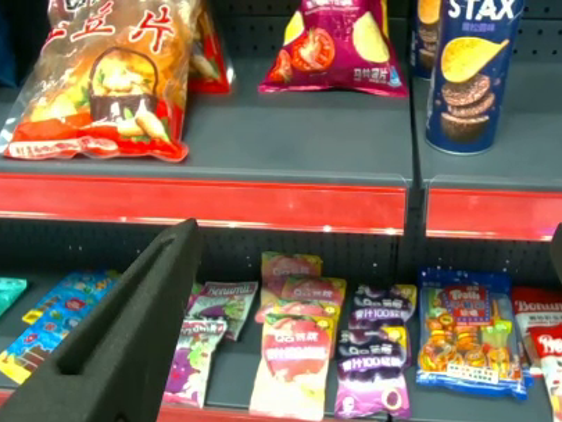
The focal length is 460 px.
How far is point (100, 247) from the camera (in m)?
0.880
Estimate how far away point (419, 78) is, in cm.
54.8
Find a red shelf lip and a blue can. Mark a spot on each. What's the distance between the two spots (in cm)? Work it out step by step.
Red shelf lip: at (143, 200), depth ≈ 40.8 cm
Blue can: at (454, 74), depth ≈ 38.2 cm
Difference in the image plane ≈ 29.1 cm
Depth difference = 40.8 − 38.2 = 2.6 cm
Total distance = √(difference in the image plane² + depth difference²) = √(29.1² + 2.6²) = 29.2 cm
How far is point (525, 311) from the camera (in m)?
0.772
